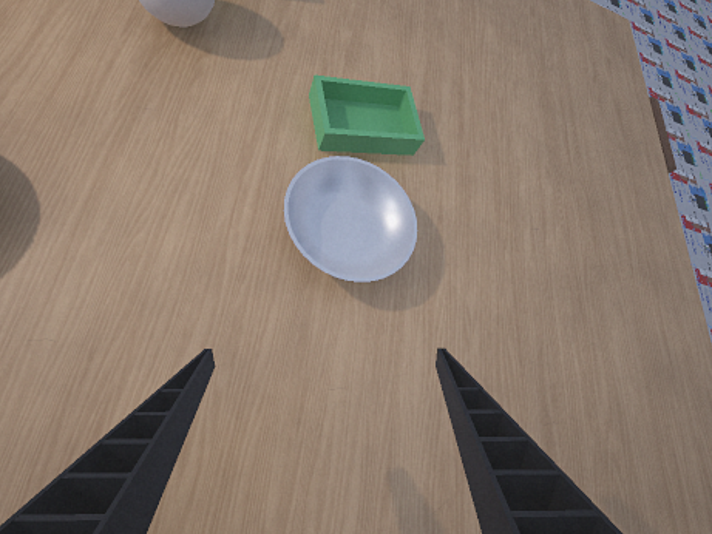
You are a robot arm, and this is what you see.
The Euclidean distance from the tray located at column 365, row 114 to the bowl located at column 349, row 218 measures twelve centimetres.
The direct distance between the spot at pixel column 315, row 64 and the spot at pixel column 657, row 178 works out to forty-five centimetres.
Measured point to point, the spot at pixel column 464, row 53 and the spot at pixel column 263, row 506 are forty-nine centimetres apart.
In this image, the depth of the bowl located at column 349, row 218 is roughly thirty-two centimetres.
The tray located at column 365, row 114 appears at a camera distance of thirty-seven centimetres.
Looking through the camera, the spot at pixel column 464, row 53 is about forty-six centimetres away.
